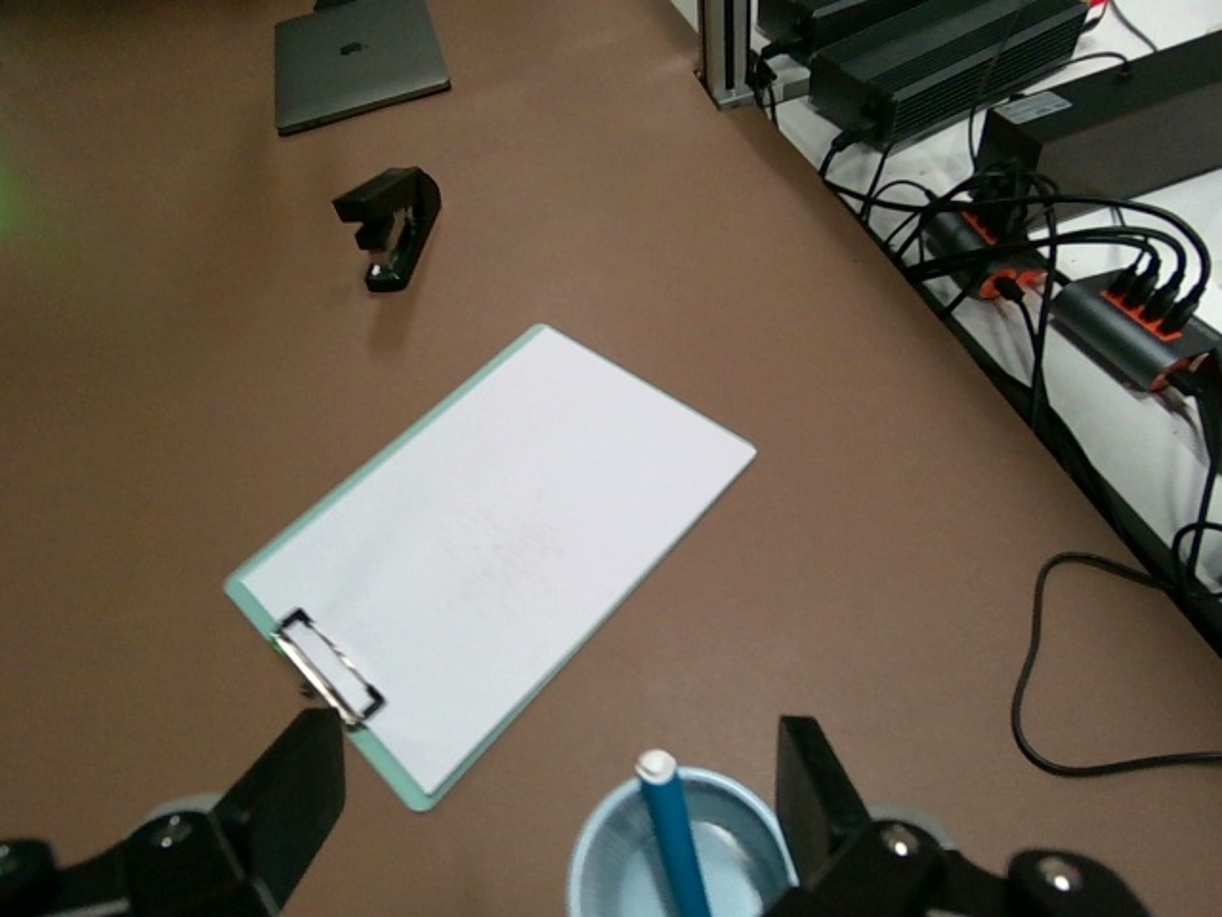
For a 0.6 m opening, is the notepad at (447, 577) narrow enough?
yes
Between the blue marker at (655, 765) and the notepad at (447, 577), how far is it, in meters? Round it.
They're about 0.23 m apart.
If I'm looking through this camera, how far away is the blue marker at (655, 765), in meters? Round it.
I'd say 0.29 m.
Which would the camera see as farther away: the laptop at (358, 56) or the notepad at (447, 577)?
The laptop is further away.
